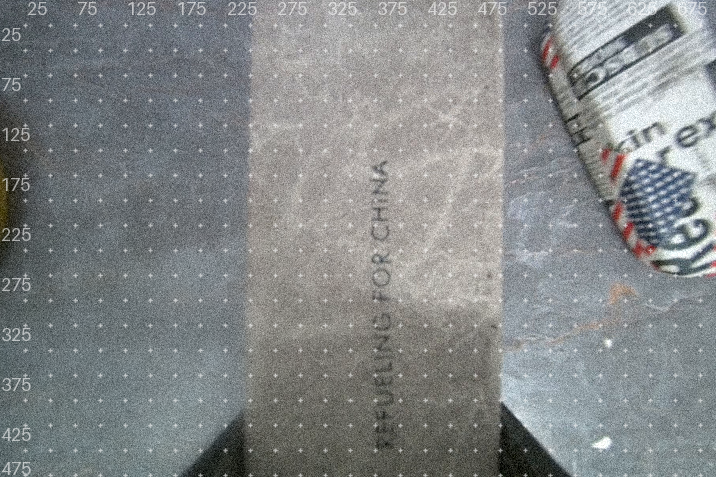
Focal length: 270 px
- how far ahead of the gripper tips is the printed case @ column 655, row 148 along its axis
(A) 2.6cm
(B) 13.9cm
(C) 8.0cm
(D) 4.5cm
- (C) 8.0cm
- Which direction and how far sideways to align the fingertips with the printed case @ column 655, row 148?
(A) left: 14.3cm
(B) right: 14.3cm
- (B) right: 14.3cm
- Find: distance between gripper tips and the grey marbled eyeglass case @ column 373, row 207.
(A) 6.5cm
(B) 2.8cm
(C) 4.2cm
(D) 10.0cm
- (A) 6.5cm
